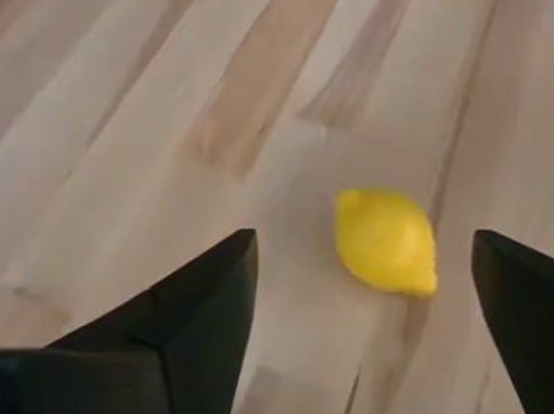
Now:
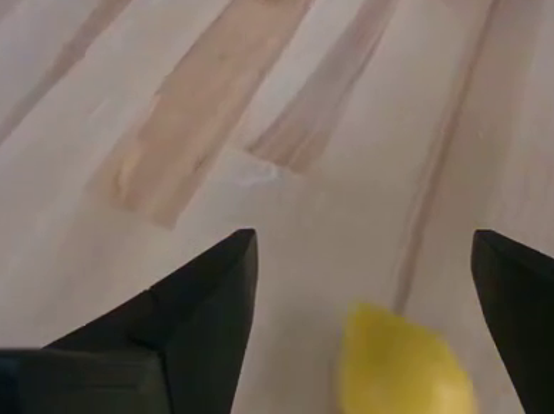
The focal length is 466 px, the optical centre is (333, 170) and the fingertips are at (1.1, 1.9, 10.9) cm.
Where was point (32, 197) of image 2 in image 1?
[137, 163]
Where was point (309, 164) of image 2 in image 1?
[352, 123]
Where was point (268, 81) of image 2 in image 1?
[312, 59]
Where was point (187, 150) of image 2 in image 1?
[252, 118]
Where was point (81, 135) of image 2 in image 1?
[169, 113]
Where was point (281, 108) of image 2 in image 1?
[324, 80]
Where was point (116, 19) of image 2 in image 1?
[184, 14]
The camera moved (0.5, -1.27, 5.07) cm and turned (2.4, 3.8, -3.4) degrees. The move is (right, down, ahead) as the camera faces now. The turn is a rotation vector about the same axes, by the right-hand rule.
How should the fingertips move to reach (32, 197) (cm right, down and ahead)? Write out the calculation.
In image 1: (137, 163)
Lens distortion: small
Without the rotation = (137, 163) rotated by (-2.4, -3.8, 3.4) degrees = (100, 170)
Disparity in x = 100 - 32 = 68 px
Pixels from centre = 100 - 333 = -233 px
Depth = (focal length * move right - pixels from centre * move ahead) / disparity = (466 * 0.5 - (-233) * 5.07) / 68 = (233 - (-1181.31)) / 68 = 1414.31 / 68 = 20.8 cm
Right of the camera = (x - centre x) * depth / focal length = (32 - 333) * 20.8 / 466 = -13.4 cm
Down from the camera = (y - centre y) * depth / focal length = (197 - 170) * 20.8 / 466 = 1.2 cm
From the fingertips = (right, down, depth) - fingertips = (-13.4, 1.2, 20.8) - (1.1, 1.9, 10.9) = (-14.5, -0.7, 9.9) cm
Between the fingers? no
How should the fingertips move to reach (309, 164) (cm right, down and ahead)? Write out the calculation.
In image 1: (352, 123)
Lens distortion: small
Without the rotation = (352, 123) rotated by (-2.4, -3.8, 3.4) degrees = (323, 143)
Disparity in y = 143 - 164 = -21 px
Pixels from centre = 143 - 170 = -27 px
Depth = (focal length * move down - pixels from centre * move ahead) / disparity = (466 * (-1.27) - (-27) * 5.07) / (-21) = (-591.82 - (-136.89)) / (-21) = -454.93 / (-21) = 21.7 cm
Right of the camera = (x - centre x) * depth / focal length = (309 - 333) * 21.7 / 466 = -1.1 cm
Down from the camera = (y - centre y) * depth / focal length = (164 - 170) * 21.7 / 466 = -0.3 cm
From the fingertips = (right, down, depth) - fingertips = (-1.1, -0.3, 21.7) - (1.1, 1.9, 10.9) = (-2.2, -2.2, 10.8) cm
Between the fingers? no
